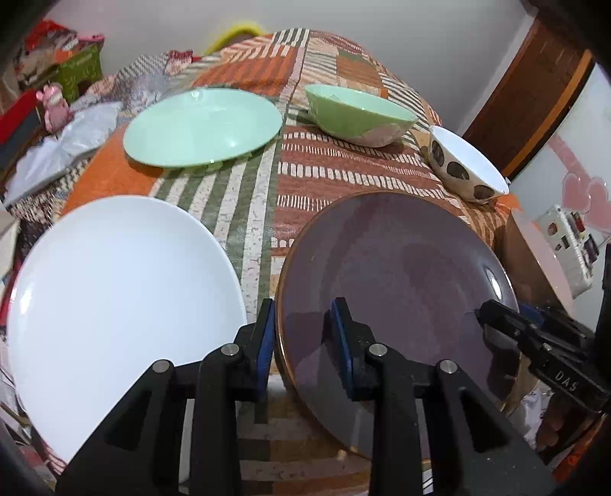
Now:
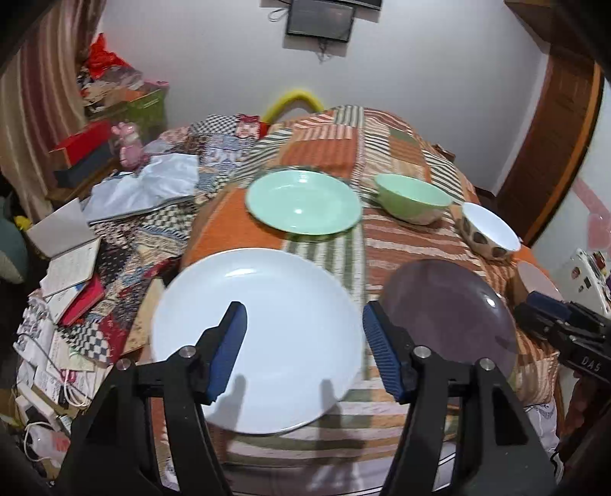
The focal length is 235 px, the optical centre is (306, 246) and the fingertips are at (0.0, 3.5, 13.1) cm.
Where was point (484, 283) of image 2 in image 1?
[471, 235]
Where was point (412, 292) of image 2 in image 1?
[349, 246]
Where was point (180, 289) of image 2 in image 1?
[31, 267]
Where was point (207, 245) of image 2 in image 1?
[69, 204]
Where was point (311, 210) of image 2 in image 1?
[206, 133]
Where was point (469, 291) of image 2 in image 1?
[447, 246]
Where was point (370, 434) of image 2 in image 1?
out of view
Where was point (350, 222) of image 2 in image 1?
[260, 142]
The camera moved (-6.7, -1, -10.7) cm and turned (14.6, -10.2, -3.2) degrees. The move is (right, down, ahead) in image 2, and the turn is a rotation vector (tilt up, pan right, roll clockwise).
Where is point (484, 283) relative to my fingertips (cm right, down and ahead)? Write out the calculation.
Match in image 1: (471, 235)
Lens distortion: too large to triangulate
Estimated depth ≈ 24.4 cm
Right of the camera ≈ 23.7 cm
Down from the camera ≈ 4.9 cm
Offset = (right, down, depth) - fingertips = (23.7, 4.9, 24.4) - (0.0, 3.5, 13.1) = (23.7, 1.4, 11.3) cm
Would closing now pinch that exact spot? no
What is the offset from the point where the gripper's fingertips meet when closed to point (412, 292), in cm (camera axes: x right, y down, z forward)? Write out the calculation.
Match in image 1: (349, 246)
Lens distortion: too large to triangulate
Estimated depth ≈ 23.9 cm
Right of the camera ≈ 11.8 cm
Down from the camera ≈ 5.1 cm
Offset = (right, down, depth) - fingertips = (11.8, 5.1, 23.9) - (0.0, 3.5, 13.1) = (11.8, 1.6, 10.8) cm
Would closing now pinch that exact spot? no
